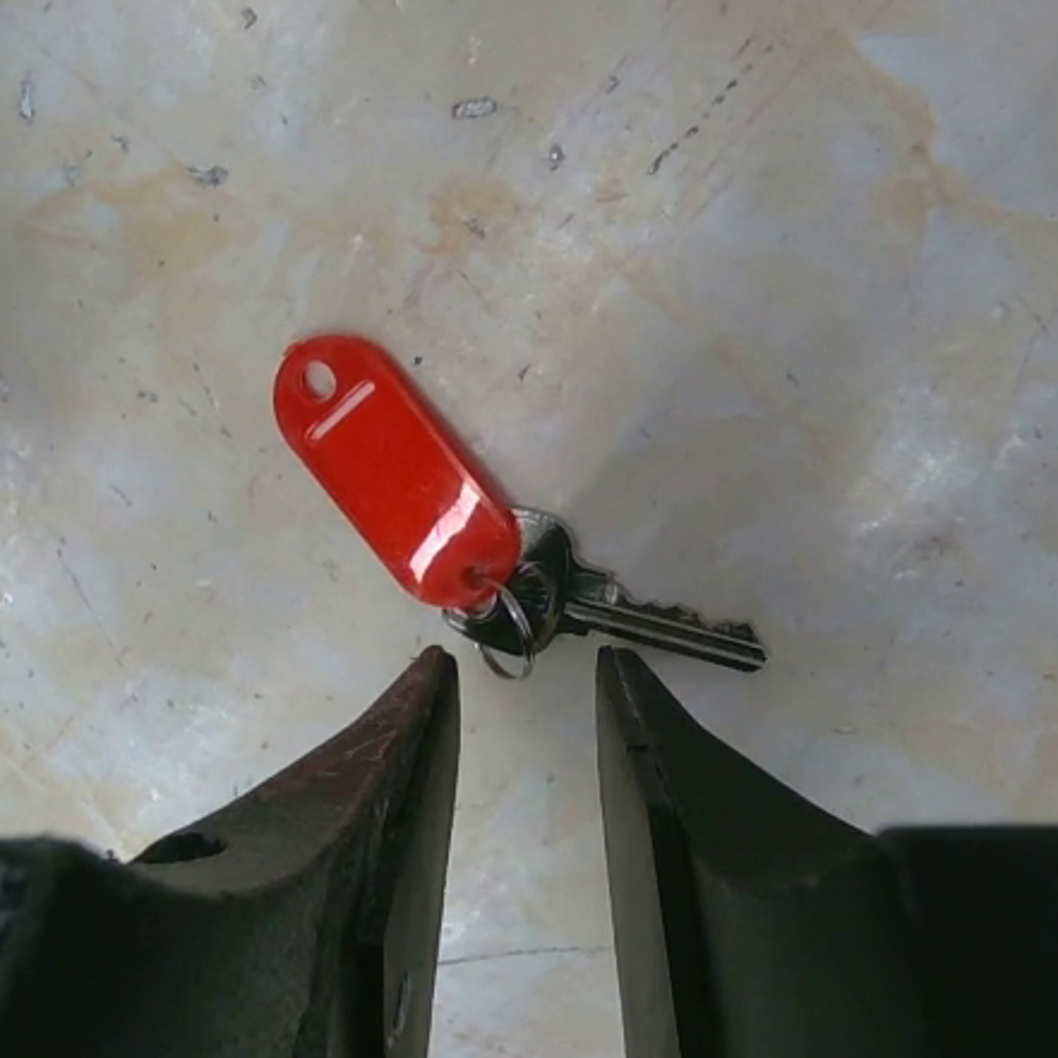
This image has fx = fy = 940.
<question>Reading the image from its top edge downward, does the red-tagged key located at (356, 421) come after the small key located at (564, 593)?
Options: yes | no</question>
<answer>no</answer>
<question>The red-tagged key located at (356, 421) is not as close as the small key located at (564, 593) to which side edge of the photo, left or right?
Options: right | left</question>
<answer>right</answer>
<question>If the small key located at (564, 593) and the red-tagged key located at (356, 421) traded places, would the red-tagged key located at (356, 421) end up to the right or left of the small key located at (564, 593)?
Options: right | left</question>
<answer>right</answer>
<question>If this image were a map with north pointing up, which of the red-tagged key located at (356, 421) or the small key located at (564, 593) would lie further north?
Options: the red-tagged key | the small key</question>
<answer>the red-tagged key</answer>
